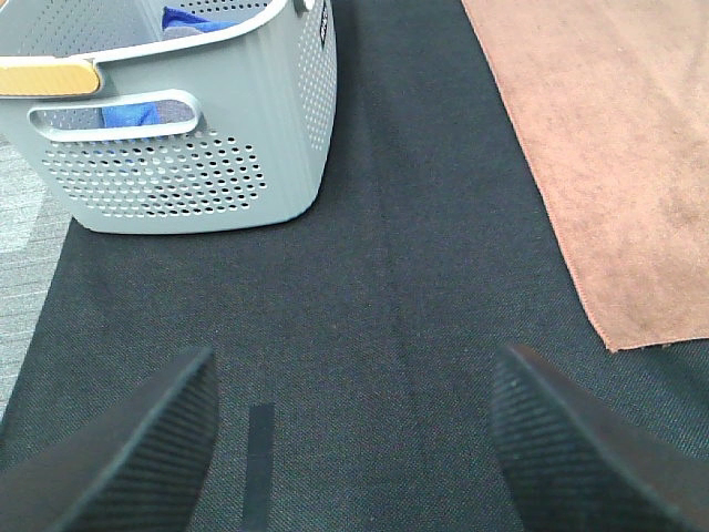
| depth to point (x=582, y=384) | 35.7 cm |
| depth to point (x=78, y=171) | 42.5 cm |
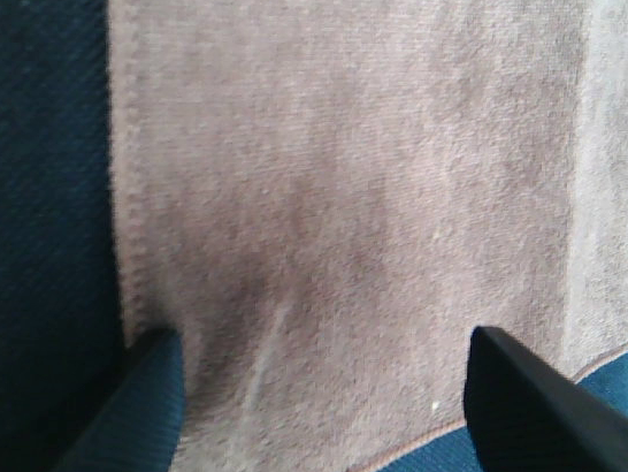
| depth to point (x=602, y=419) | 8.3 cm |
| depth to point (x=375, y=202) | 13.7 cm |
